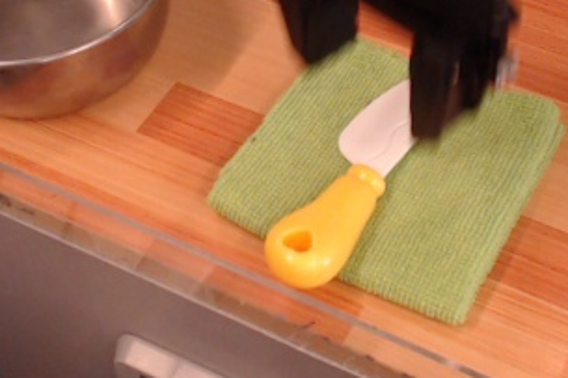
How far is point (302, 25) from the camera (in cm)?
39.1
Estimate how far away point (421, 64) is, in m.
0.348
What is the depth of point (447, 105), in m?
0.353
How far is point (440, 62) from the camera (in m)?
0.340
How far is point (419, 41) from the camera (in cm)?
34.6
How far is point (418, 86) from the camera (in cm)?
35.6
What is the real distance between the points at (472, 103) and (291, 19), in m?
0.069
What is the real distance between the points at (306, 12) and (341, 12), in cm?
2.0
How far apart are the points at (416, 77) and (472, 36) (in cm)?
2.5
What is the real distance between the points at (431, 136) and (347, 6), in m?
0.062
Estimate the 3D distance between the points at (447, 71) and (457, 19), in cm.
1.6
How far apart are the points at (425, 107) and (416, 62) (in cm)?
1.9
